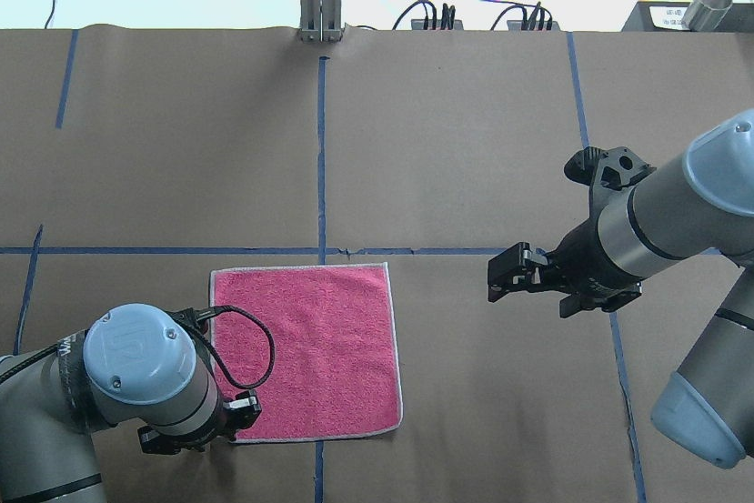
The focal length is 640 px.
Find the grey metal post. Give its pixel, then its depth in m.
(321, 21), 0.992 m
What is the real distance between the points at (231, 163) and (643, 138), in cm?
62.7
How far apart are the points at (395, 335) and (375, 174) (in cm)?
25.4
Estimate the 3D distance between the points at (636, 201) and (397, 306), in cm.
39.4
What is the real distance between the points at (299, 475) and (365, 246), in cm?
33.0
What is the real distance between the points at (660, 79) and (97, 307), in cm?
93.0
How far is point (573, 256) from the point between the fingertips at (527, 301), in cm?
14.4
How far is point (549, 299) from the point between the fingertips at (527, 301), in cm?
16.4
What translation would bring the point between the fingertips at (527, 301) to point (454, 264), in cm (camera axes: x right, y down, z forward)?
-5.3, -5.9, 16.2
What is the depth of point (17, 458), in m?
0.487
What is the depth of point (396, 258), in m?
0.893
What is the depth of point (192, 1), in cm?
119.7
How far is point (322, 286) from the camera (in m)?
0.870
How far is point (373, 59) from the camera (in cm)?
102.3
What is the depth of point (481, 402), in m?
0.821
